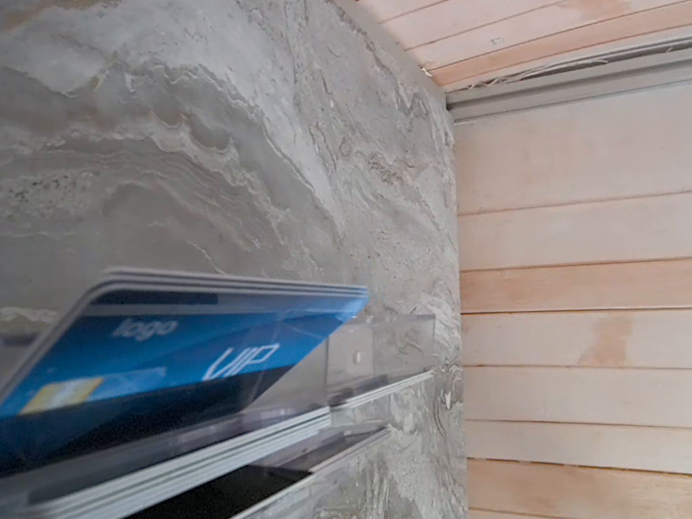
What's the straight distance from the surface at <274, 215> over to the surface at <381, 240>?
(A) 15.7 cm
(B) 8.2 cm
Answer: A
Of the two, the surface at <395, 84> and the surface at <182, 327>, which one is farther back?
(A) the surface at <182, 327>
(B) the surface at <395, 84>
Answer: B
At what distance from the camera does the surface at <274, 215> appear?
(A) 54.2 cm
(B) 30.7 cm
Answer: B
